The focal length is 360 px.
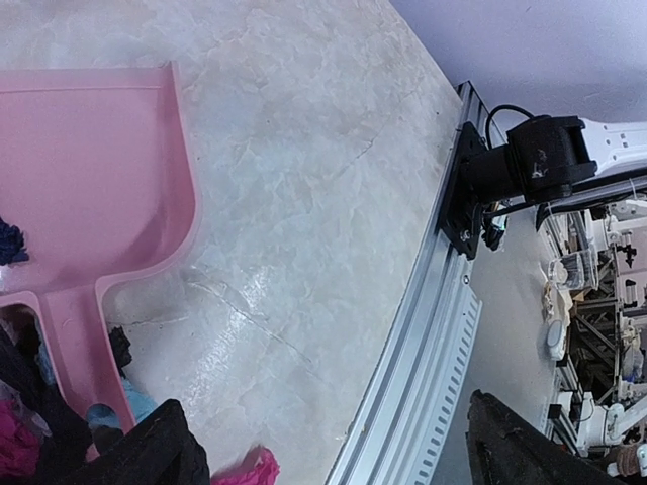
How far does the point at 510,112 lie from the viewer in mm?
518

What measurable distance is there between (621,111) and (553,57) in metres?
0.153

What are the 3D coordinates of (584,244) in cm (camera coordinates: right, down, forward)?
(90.9, 0.3, 102.0)

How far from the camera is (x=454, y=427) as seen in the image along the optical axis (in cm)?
31.1

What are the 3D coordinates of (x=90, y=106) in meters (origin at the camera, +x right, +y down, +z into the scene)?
(-0.124, -0.073, 0.152)

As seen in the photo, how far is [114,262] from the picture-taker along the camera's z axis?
0.152 metres

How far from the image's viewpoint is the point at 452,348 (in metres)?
0.326

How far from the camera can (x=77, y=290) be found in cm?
12.2

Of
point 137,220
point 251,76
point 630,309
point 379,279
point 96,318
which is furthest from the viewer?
point 630,309

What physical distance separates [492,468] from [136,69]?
0.806ft

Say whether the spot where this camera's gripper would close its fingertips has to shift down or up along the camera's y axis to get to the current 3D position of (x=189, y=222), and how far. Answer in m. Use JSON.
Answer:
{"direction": "up", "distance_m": 0.061}

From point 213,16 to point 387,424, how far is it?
33.5 cm

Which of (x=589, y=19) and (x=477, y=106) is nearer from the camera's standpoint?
(x=589, y=19)

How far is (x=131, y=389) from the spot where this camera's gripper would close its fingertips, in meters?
0.097

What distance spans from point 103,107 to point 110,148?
0.025 metres

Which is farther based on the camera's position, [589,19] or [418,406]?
[589,19]

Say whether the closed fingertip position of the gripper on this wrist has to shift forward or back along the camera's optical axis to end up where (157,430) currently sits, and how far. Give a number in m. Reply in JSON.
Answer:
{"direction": "back", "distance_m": 0.020}

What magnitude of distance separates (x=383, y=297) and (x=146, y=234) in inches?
7.13

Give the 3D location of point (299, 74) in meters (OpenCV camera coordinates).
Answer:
(-0.019, -0.133, 0.260)

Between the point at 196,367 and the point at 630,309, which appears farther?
the point at 630,309

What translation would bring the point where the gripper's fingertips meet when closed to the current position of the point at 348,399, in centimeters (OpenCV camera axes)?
(1.5, 5.9, 13.9)

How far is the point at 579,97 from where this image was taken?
43.7 centimetres

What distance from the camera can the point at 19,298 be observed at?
0.096m

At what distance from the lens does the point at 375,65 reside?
0.333 m

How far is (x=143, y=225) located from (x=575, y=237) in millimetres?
1266

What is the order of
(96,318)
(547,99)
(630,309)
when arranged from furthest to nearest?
1. (630,309)
2. (547,99)
3. (96,318)

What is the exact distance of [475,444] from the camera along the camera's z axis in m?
0.086
